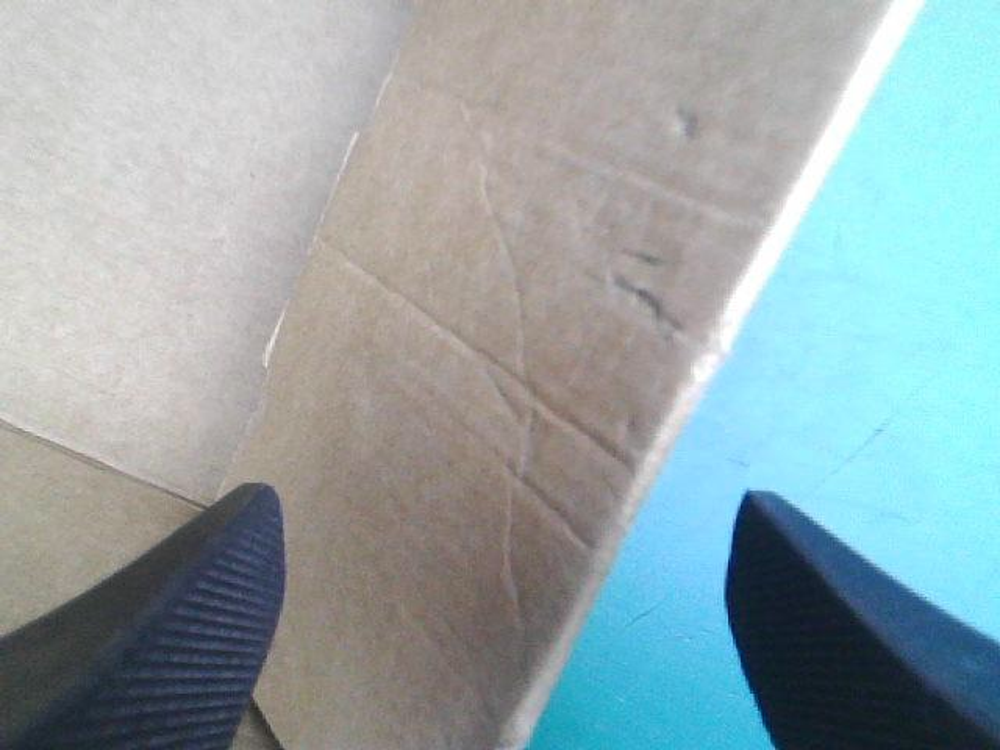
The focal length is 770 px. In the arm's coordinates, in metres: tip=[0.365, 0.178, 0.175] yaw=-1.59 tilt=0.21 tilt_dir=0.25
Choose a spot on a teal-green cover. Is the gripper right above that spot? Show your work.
Teal-green cover: pixel (891, 282)
Where the gripper would land: (521, 399)
Gap right in the picture ≈ 0.098 m
Gap up in the picture ≈ 0.036 m
Picture right, in the arm's axes = (cos(yaw), sin(yaw)) = (cos(-1.59), sin(-1.59)) = (-0.019, -1.000)
Picture up, in the arm's axes = (-sin(yaw), cos(yaw)) = (1.000, -0.019)
Move = gap right · picture right + gap up · picture up = 0.098 · (-0.019, -1.000) + 0.036 · (1.000, -0.019) = (0.034, -0.099) m
Goal = tip + move = (0.365, 0.178) + (0.034, -0.099) = (0.399, 0.079) m
Distance to move = √(0.034² + (-0.099)²) = 0.105 m
Lined up (within 0.02 m)? 0.105 ≥ 0.02, so no
